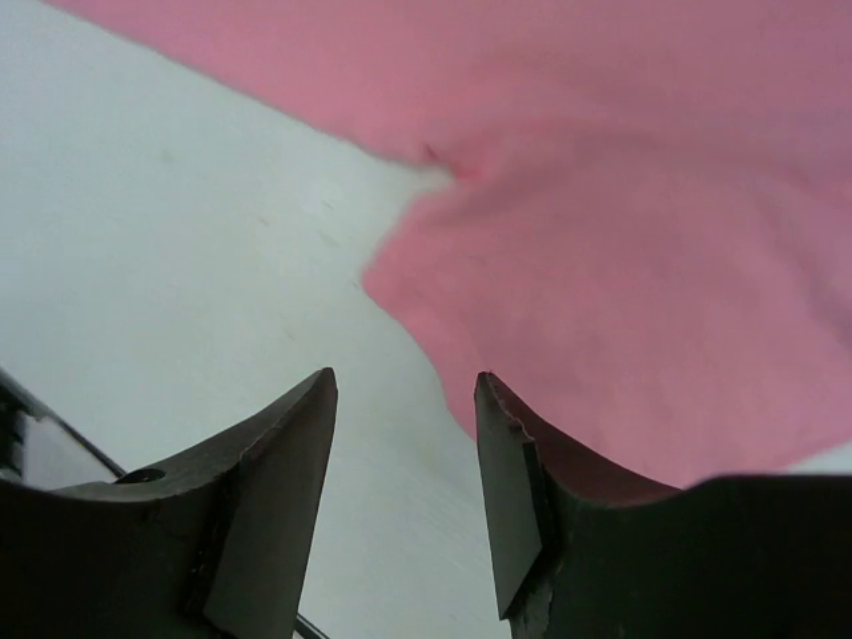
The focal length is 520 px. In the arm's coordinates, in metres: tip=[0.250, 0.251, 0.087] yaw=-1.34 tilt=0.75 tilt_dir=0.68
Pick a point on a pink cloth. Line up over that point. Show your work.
Pink cloth: pixel (634, 253)
Where the gripper would land: (480, 330)
Error right in the picture ≈ 0.056 m
Error up in the picture ≈ 0.034 m
Picture right, in the arm's axes = (cos(yaw), sin(yaw)) = (cos(-1.34), sin(-1.34)) = (0.229, -0.973)
Picture up, in the arm's axes = (-sin(yaw), cos(yaw)) = (0.973, 0.229)
Move = error right × picture right + error up × picture up = 0.056 × (0.229, -0.973) + 0.034 × (0.973, 0.229) = (0.046, -0.047) m
Goal = tip + move = (0.250, 0.251) + (0.046, -0.047) = (0.296, 0.204) m
Distance to move = √(0.046² + (-0.047)²) = 0.066 m
Lined up before moving (within 0.02 m)? 0.066 ≥ 0.02, so no
